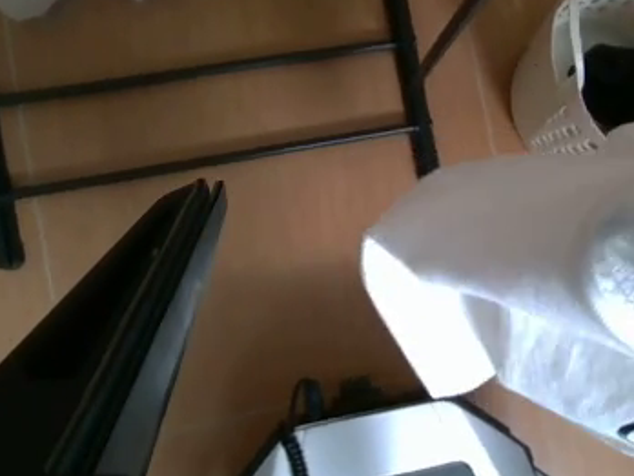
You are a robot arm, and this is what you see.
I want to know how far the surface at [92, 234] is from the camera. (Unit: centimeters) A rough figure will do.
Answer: It's 109 cm away.
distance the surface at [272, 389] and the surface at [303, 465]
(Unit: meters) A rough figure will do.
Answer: Roughly 0.27 m.
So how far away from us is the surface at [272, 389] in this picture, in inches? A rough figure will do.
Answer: Depth: 43 in.
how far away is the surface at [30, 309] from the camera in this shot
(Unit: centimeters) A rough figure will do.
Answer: Its depth is about 108 cm.
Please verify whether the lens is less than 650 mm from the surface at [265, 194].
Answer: No.
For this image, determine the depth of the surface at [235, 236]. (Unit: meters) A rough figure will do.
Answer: 1.10 m from the camera.
